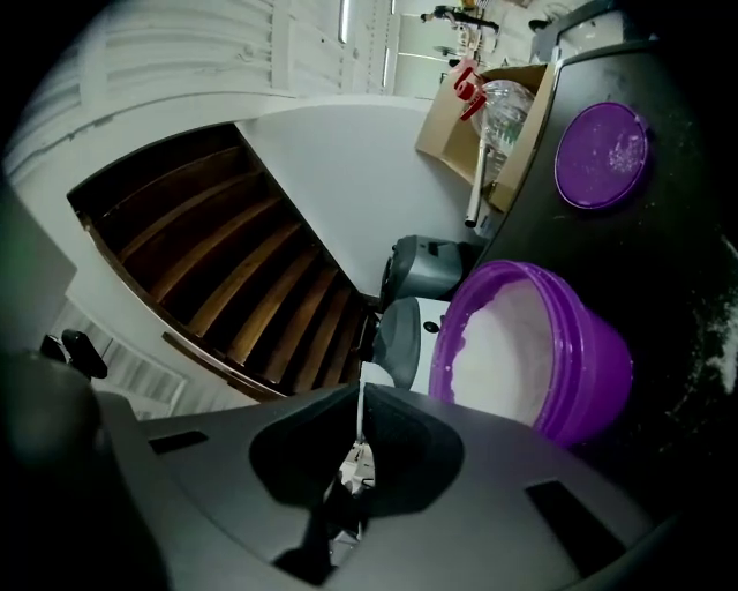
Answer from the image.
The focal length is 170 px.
- viewer distance to the surface at (310, 304): 140.5 cm
- camera proximity the surface at (517, 203) vs the surface at (424, 285): the surface at (517, 203)
- the surface at (430, 192) to the surface at (517, 203) straight line: 97.8 cm
- the surface at (393, 242) depth value: 144.7 cm
- range to the surface at (430, 192): 108.3 cm
- viewer distance to the surface at (278, 159): 107.0 cm
- depth reading for the surface at (443, 237): 129.2 cm
